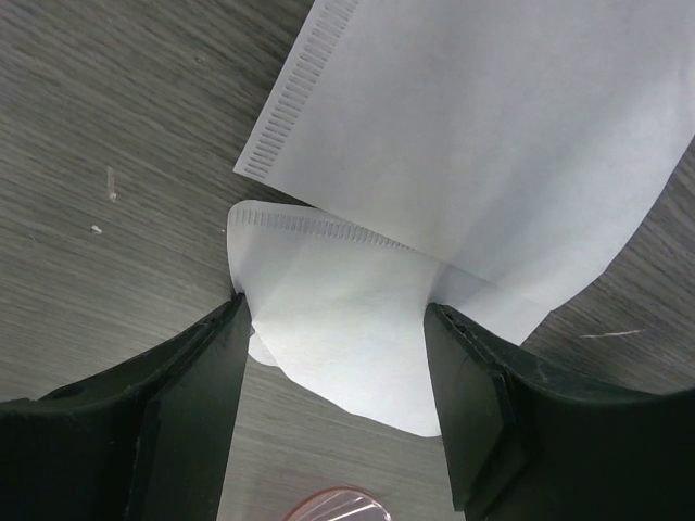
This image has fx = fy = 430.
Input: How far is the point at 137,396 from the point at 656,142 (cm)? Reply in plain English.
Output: About 13.7 centimetres, straight-line.
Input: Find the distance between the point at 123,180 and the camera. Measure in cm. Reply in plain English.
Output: The depth is 11.6 centimetres.
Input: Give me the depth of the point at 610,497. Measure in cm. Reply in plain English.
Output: I'd estimate 5.5 centimetres.
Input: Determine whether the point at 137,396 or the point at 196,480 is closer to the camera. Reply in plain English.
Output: Looks like the point at 137,396.
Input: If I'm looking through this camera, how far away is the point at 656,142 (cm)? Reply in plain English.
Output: Maybe 11.4 centimetres.
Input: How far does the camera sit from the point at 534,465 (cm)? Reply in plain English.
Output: About 6.9 centimetres.
